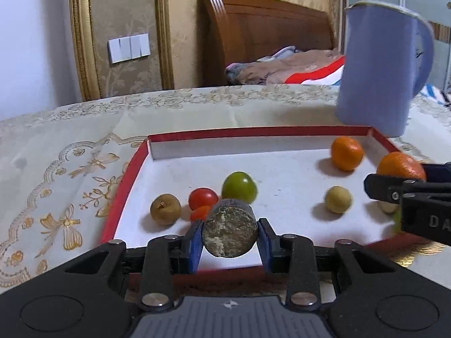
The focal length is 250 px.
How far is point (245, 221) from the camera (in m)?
0.14
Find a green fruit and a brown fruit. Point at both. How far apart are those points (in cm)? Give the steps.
Green fruit: at (239, 187), depth ≈ 23.2 cm
Brown fruit: at (165, 209), depth ≈ 21.5 cm
Difference in the image plane ≈ 6.7 cm
Depth difference = 23.2 - 21.5 = 1.7 cm
Distance = √(difference in the image plane² + depth difference²) = √(6.7² + 1.7²) = 6.9 cm
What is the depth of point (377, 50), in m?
0.34
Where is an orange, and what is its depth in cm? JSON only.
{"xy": [400, 167], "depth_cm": 15.7}
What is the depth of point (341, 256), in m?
0.08
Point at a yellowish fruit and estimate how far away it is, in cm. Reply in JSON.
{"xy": [338, 199], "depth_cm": 22.4}
